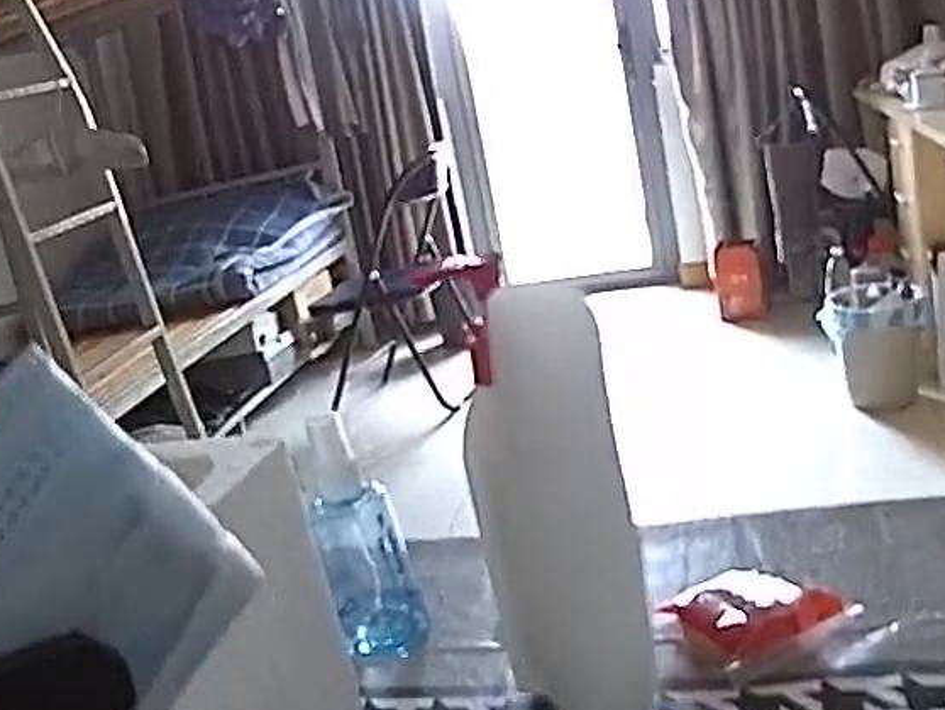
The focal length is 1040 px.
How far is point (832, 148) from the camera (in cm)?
315.4
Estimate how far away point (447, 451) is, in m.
2.831
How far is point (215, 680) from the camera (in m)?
0.315
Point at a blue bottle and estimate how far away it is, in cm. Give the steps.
Location: (348, 509)
Edges: (315, 415), (397, 659)
Size in the image = sqrt((397 - 315)^2 + (659 - 415)^2) = 257 px
Real size ≈ 13.3 cm
Distance = focal length * real size / size in the image = 1040 * 13.3 / 257 = 53.8 cm
